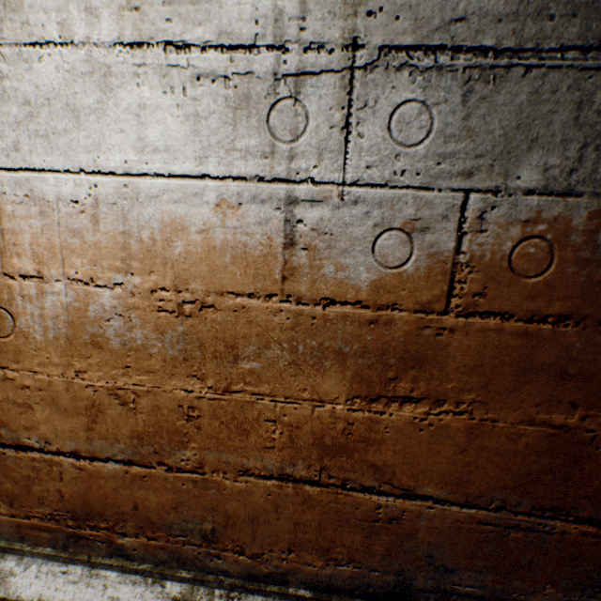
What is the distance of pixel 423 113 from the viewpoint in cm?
78

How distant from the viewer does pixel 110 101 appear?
0.86 meters

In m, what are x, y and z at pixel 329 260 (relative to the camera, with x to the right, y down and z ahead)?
(0.08, -0.12, 0.88)

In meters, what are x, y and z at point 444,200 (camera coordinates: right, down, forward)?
(0.39, -0.27, 0.82)

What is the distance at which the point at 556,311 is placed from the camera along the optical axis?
0.84 meters

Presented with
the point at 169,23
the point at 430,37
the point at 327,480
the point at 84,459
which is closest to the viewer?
the point at 430,37

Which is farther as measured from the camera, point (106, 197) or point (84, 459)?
point (84, 459)

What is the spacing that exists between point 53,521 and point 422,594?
4.64 feet

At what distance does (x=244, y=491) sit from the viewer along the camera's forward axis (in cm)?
106

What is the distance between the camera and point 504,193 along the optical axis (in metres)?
0.80

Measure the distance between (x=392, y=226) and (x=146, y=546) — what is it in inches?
57.6

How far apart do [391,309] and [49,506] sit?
4.88 feet

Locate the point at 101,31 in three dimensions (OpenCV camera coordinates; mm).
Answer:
(-544, -737, 823)

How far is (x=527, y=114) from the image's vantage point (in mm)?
760

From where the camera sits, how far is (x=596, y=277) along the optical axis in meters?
0.81

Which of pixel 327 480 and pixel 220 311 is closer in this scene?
pixel 220 311

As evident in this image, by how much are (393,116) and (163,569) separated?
174 centimetres

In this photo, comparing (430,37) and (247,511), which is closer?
(430,37)

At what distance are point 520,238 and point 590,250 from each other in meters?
0.18

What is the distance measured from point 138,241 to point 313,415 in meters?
0.78

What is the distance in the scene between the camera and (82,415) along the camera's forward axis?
3.51ft

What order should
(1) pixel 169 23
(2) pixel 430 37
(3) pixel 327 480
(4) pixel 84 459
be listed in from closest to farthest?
(2) pixel 430 37 < (1) pixel 169 23 < (3) pixel 327 480 < (4) pixel 84 459

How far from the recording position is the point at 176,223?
903 millimetres
